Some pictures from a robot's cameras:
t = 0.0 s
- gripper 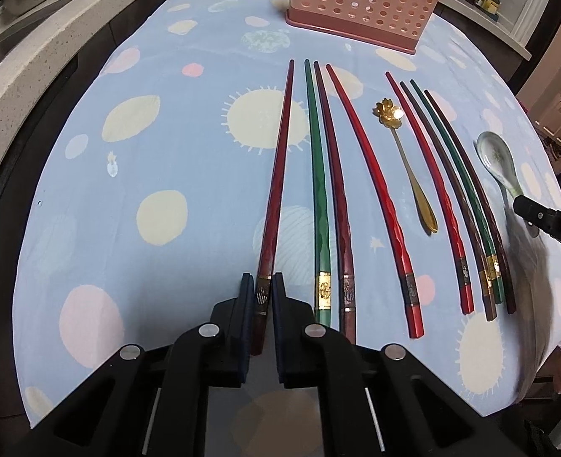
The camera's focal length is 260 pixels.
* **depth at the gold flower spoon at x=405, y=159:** 181 millimeters.
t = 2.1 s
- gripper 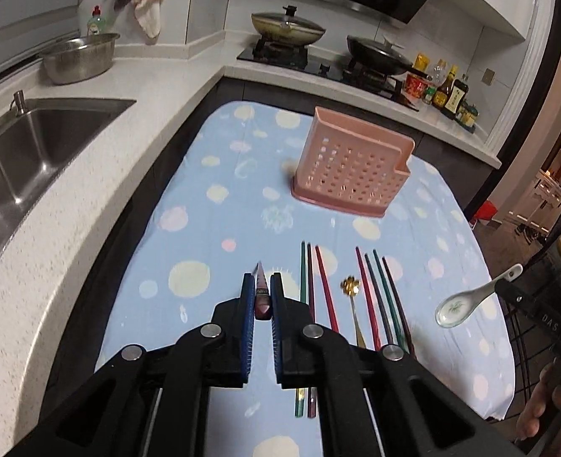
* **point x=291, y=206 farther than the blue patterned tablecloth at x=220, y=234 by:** 75 millimeters.
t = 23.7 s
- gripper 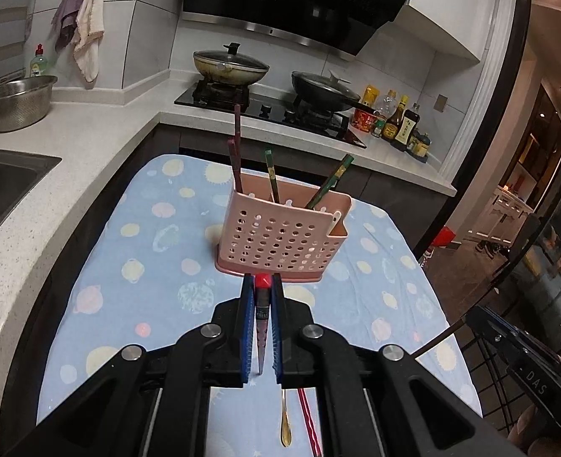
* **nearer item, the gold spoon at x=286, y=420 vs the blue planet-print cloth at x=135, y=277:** The gold spoon.
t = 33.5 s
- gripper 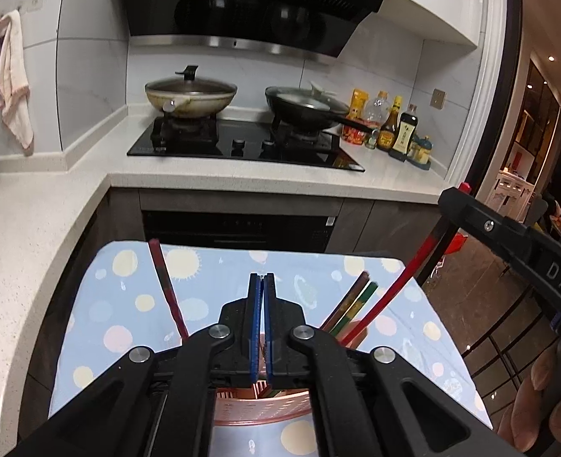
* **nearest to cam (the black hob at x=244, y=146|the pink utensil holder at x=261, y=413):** The pink utensil holder.
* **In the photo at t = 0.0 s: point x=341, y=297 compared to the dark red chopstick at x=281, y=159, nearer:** Point x=341, y=297.
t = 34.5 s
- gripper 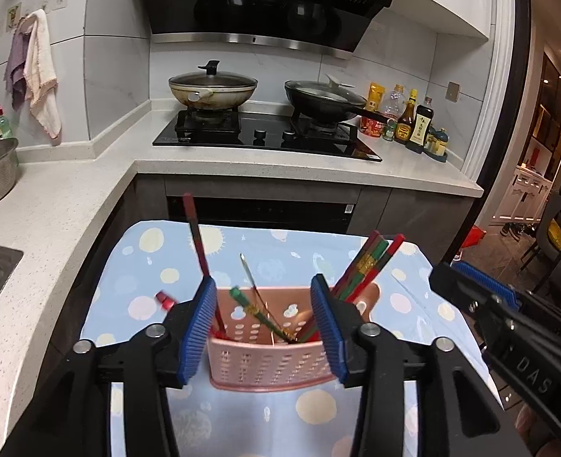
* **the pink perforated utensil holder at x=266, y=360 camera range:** 222 millimeters.
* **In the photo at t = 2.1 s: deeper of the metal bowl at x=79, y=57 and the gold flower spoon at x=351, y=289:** The metal bowl.
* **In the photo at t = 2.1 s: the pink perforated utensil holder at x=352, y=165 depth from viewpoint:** 377 millimeters.
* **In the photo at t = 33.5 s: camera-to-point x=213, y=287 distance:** 418 millimeters.
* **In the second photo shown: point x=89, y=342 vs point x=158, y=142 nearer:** Point x=89, y=342.
